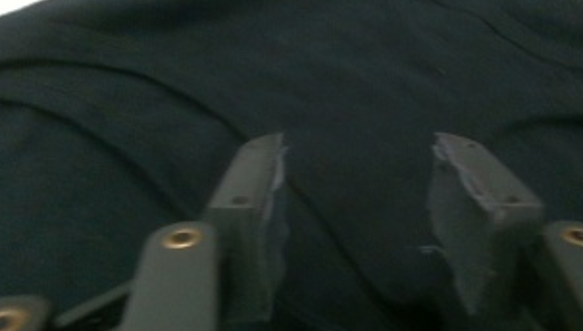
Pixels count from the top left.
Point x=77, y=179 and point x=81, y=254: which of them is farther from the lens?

Point x=77, y=179

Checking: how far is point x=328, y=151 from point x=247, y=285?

Approx. 10.9 cm

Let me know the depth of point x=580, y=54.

Approx. 22.9 cm

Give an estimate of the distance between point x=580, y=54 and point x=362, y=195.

Approx. 17.0 cm

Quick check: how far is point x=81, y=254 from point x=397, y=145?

Approx. 12.7 cm

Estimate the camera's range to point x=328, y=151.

Approx. 17.7 cm

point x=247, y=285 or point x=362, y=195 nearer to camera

Point x=247, y=285

